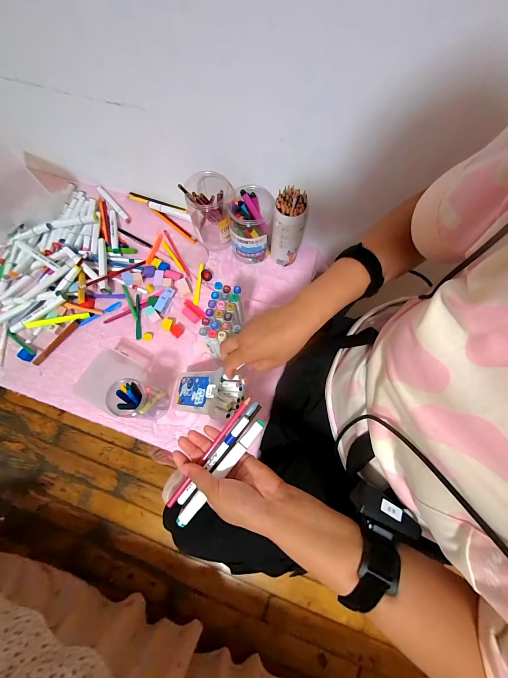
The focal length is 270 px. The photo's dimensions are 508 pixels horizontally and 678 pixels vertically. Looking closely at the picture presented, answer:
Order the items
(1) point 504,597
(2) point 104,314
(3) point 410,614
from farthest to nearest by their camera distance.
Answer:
(2) point 104,314
(3) point 410,614
(1) point 504,597

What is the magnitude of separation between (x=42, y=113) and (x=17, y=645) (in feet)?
3.897

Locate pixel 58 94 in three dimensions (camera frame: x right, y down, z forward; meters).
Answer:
(-0.408, -0.511, 0.556)

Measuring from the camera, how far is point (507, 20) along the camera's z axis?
1.009 ft

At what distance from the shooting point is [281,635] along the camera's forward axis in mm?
850

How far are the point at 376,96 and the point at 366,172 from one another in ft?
0.436

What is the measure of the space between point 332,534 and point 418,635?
0.097m

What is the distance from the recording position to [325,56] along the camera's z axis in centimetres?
34.3

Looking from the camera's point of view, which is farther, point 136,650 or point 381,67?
point 136,650

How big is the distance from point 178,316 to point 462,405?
0.553 meters

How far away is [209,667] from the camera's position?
0.719 m

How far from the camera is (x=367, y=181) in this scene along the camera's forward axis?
1.764 feet

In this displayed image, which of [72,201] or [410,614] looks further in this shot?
[72,201]

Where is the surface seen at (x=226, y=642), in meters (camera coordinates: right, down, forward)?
(-0.083, 0.908, 0.797)

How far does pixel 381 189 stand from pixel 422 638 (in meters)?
0.658

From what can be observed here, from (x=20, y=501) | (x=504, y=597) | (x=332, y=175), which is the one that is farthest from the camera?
(x=20, y=501)

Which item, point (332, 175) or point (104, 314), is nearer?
point (332, 175)

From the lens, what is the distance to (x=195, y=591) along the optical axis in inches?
34.85

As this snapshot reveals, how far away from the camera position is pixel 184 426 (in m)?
0.548

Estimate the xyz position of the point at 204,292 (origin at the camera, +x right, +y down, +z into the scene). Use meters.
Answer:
(-0.120, -0.111, 0.644)

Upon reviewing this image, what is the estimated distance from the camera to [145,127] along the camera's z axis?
56.4 centimetres

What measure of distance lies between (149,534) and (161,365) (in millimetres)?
740

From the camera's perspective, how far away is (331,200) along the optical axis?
1.926 ft
